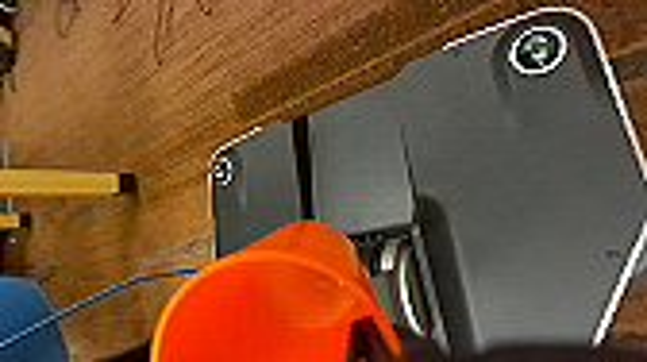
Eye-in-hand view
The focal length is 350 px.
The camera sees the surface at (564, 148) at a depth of 38 centimeters.
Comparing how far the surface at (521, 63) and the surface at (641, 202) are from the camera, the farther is the surface at (521, 63).
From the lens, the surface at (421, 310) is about 38 centimeters away.
